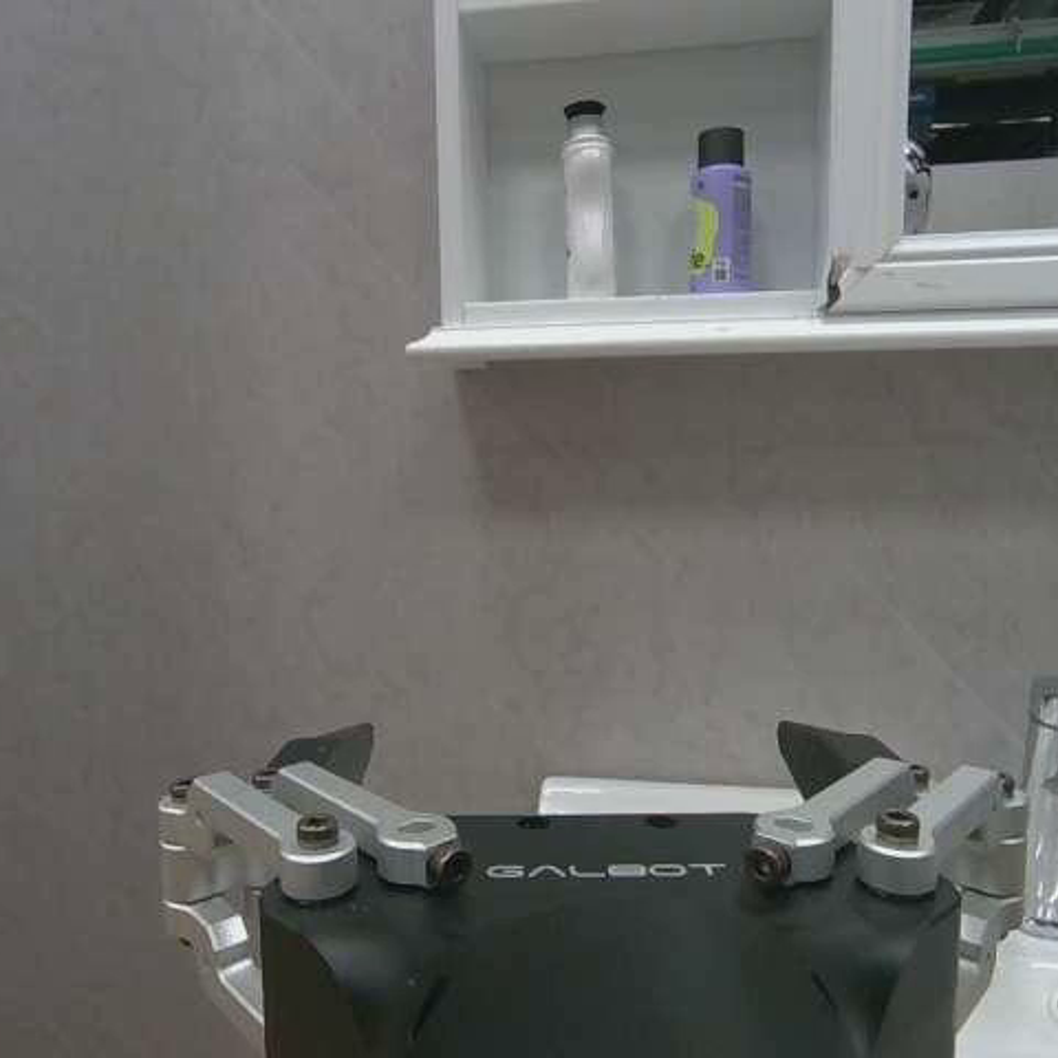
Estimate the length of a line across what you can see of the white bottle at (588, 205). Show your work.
True span ≈ 14.2 cm
Edge pixels: (585, 100), (591, 296)
Span in pixels = √((591 − 585)² + (296 − 100)²) = 196 px
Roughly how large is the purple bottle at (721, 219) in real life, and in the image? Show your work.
True span ≈ 11.4 cm
Edge pixels: (721, 128), (721, 292)
Span in pixels = 292 − 128 = 164 px
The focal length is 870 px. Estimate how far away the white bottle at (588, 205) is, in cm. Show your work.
Distance from the camera = focal length × true span / span in pixels = 870 × 14.2 / 196 = 63.0 cm
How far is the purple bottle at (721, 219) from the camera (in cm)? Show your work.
Distance from the camera = focal length × true span / span in pixels = 870 × 11.4 / 164 = 60.5 cm
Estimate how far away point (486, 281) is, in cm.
70.5
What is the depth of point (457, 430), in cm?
74.0
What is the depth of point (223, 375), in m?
0.77
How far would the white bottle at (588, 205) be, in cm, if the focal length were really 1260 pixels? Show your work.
Distance from the camera = focal length × true span / span in pixels = 1260 × 14.2 / 196 = 91.3 cm
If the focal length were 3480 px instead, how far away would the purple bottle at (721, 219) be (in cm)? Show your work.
Distance from the camera = focal length × true span / span in pixels = 3480 × 11.4 / 164 = 241.9 cm
